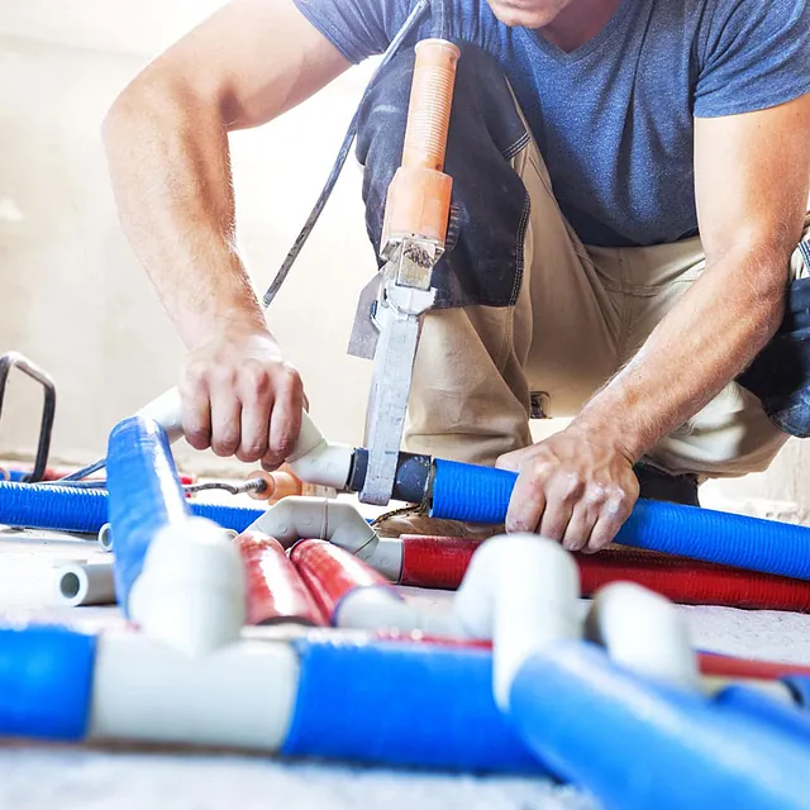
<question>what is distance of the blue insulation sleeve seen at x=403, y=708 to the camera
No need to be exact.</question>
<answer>It's about 59 cm away.</answer>
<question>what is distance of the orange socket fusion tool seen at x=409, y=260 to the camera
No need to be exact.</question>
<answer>It's about 95 cm away.</answer>
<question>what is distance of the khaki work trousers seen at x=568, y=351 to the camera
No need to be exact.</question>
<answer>It's about 143 cm away.</answer>
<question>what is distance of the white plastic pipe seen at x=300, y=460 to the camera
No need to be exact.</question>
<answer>It's about 96 cm away.</answer>
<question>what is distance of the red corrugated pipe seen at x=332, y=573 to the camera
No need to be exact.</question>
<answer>It's about 82 cm away.</answer>
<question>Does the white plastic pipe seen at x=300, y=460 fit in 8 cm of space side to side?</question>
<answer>yep</answer>
